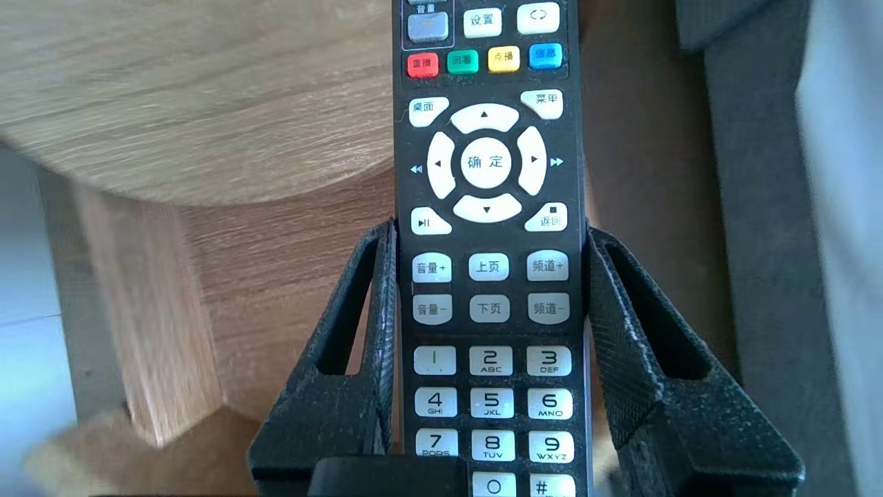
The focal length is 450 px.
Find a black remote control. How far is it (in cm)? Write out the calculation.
Pixel: (486, 162)
Endpoints: (399, 250), (581, 246)
Size in the image = √((581 − 399)² + (250 − 246)²) = 182 px
Actual size ≈ 4.1 cm
Distance = focal length × actual size ÷ size in the image = 450 × 4.1 ÷ 182 = 10.1 cm
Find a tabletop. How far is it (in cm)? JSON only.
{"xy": [193, 96], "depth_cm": 21.8}
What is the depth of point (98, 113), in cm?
22.5
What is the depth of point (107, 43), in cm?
22.4
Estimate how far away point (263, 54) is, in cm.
21.4
